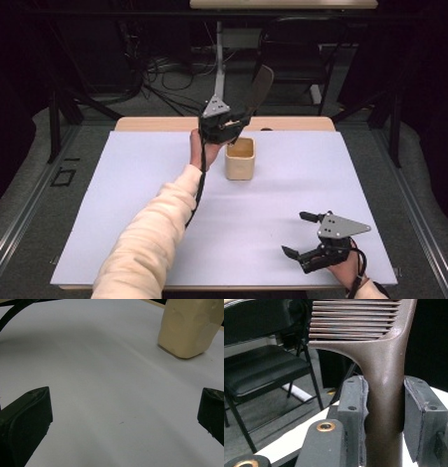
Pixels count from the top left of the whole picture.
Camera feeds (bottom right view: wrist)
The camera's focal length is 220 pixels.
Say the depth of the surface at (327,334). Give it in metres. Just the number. 0.104
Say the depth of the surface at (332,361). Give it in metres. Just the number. 1.509
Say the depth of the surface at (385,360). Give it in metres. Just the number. 0.096
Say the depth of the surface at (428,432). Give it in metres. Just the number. 0.076
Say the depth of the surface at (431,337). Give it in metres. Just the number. 0.994
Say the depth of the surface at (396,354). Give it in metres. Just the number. 0.097
